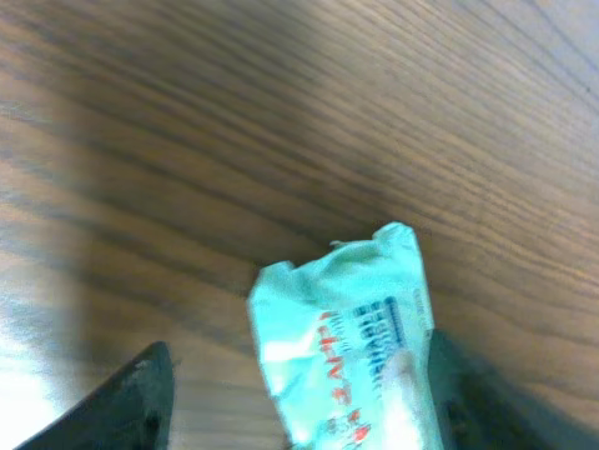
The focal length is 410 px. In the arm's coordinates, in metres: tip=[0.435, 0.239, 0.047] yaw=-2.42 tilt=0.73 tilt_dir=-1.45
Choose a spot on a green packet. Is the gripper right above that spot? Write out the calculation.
Green packet: at (338, 328)
Spot straight below the gripper: (223, 344)
Gap right in the picture ≈ 0.029 m
Gap up in the picture ≈ 0.007 m
Picture right, in the arm's axes = (cos(yaw), sin(yaw)) = (cos(-2.42), sin(-2.42)) = (-0.751, -0.661)
Picture up, in the arm's axes = (-sin(yaw), cos(yaw)) = (0.661, -0.751)
Move = gap right × picture right + gap up × picture up = 0.029 × (-0.751, -0.661) + 0.007 × (0.661, -0.751) = (-0.017, -0.024) m
Target = tip + move = (0.435, 0.239) + (-0.017, -0.024) = (0.418, 0.215) m
Length of the move = √((-0.017)² + (-0.024)²) = 0.029 m
Lined up (within 0.02 m)? 0.029 ≥ 0.02, so no
